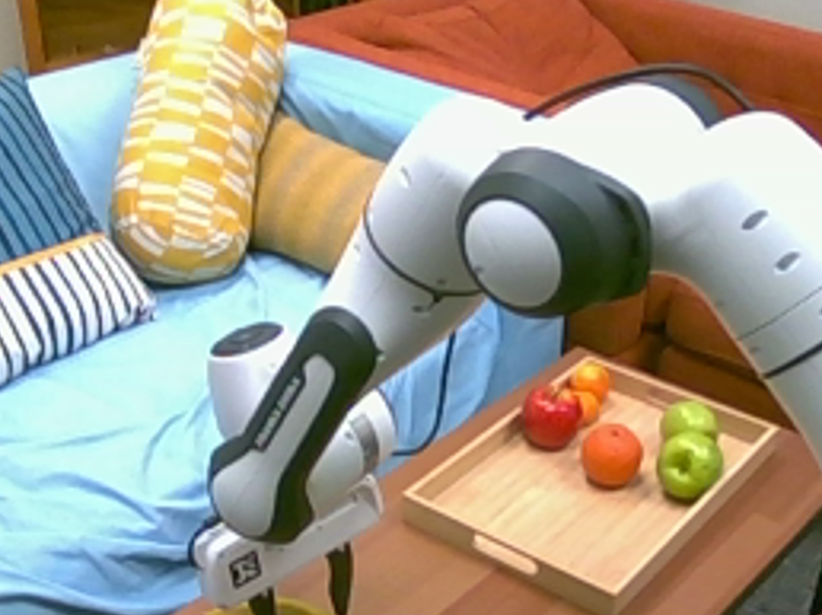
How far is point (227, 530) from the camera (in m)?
1.175
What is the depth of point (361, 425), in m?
1.066
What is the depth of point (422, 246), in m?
0.864
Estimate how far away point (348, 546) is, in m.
1.271
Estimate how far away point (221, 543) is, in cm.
116.2
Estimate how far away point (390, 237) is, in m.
0.880
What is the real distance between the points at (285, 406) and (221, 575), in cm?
27.4
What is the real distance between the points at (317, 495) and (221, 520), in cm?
18.0
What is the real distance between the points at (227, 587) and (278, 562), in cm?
5.7
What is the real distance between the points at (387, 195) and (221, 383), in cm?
29.0
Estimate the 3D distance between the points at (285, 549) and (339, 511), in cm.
6.8
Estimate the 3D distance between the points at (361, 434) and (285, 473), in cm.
9.9
